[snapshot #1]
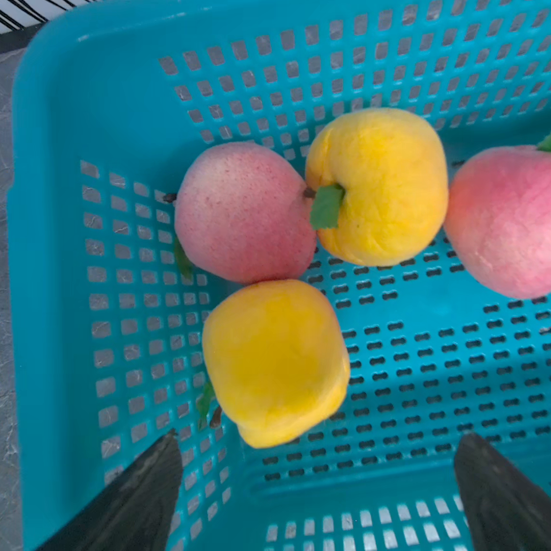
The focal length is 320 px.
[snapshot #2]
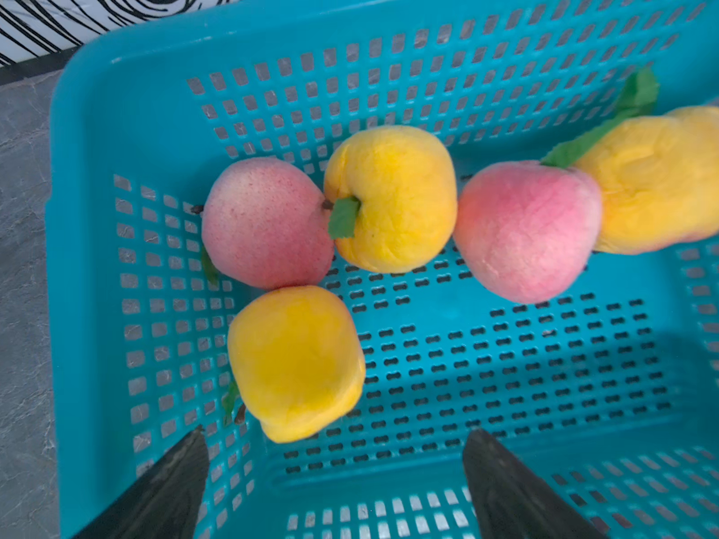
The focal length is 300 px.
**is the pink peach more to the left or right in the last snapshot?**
right

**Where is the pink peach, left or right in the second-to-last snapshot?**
right

